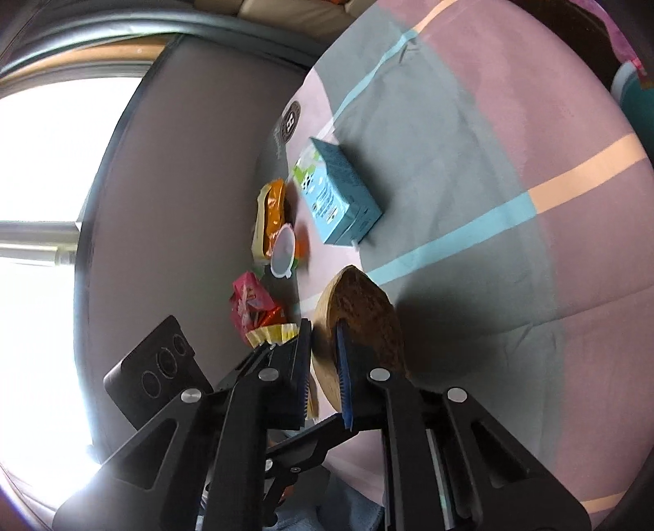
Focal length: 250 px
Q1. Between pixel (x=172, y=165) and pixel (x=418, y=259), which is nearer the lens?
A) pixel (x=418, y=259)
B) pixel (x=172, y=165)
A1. A

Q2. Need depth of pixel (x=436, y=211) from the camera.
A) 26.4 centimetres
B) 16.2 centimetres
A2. B

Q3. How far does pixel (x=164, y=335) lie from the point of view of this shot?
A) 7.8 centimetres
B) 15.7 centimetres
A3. B

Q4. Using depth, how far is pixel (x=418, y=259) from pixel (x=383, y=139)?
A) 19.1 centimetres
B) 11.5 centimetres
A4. B

